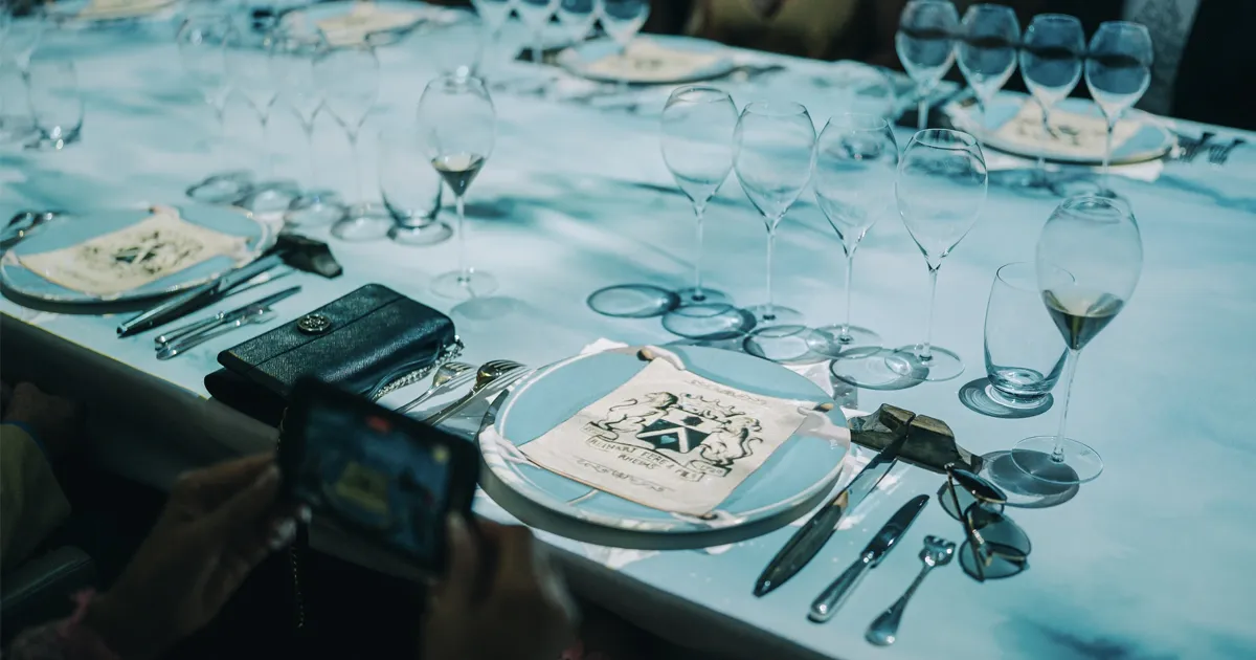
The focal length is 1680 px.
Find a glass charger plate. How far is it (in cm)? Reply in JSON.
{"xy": [632, 518], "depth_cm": 131.8}
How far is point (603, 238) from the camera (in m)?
1.95
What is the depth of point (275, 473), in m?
1.23
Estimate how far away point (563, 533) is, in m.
1.33
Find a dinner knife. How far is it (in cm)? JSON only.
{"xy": [196, 297], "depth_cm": 174.4}
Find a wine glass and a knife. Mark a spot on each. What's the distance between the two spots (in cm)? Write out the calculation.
Wine glass: at (1079, 312), depth: about 141.4 cm
Knife: at (828, 520), depth: about 134.0 cm
Difference across the image: about 27.7 cm
Depth difference = 141.4 - 134.0 = 7.4 cm
Straight-line distance = sqrt(difference across the image^2 + depth difference^2) = sqrt(27.7^2 + 7.4^2) = 28.7 cm
